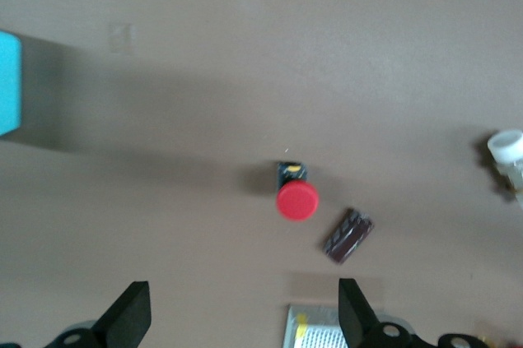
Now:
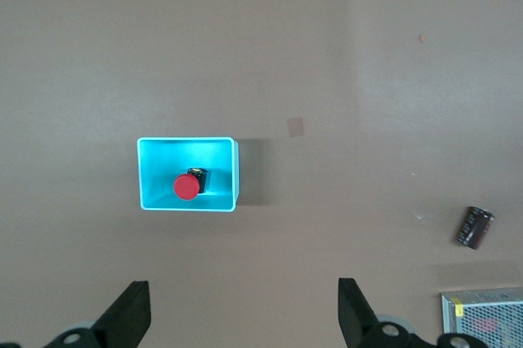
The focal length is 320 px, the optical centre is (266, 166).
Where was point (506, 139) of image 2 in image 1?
[417, 129]
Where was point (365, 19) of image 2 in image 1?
out of view
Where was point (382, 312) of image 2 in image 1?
[213, 317]
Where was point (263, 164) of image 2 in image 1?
[62, 86]
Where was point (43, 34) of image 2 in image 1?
out of view
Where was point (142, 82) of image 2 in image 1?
out of view
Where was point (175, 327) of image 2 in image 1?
out of view
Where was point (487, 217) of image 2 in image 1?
[364, 227]
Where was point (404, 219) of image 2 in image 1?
[262, 208]
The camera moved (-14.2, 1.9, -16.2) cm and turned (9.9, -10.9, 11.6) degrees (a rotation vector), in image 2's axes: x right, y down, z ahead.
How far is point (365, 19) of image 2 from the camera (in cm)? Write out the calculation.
Match in image 1: out of view, so can't triangulate
Depth by eye ≈ 48.0 cm
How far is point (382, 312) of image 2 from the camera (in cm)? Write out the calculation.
Match in image 1: (213, 317)
Lens distortion: small
Without the rotation = (213, 317) rotated by (-9.9, 10.9, -11.6) degrees = (312, 393)
Disparity in y = 393 - 312 = 81 px
Pixels from centre = 393 - 166 = 227 px
Depth = (focal length × move down - pixels from centre × move ahead) / disparity = (320 × 1.9 - 227 × (-16.2)) / 81 = (608 - (-3677.4)) / 81 = 4285.4 / 81 = 52.9 cm
